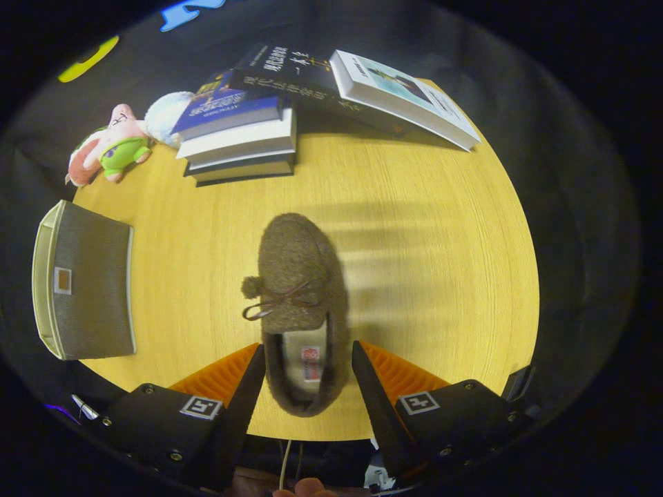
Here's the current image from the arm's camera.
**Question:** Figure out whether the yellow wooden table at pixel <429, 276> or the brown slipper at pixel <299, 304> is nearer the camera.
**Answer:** That's the brown slipper.

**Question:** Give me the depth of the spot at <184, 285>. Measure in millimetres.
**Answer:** About 267 millimetres.

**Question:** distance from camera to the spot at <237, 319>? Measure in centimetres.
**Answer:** Roughly 25.6 centimetres.

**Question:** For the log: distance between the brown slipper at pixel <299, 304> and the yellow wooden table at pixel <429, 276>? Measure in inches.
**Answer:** They're about 6.6 inches apart.

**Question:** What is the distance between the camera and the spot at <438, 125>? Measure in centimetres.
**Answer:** 25.4 centimetres or so.

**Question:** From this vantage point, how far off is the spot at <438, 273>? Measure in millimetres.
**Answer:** It's roughly 262 millimetres from the lens.

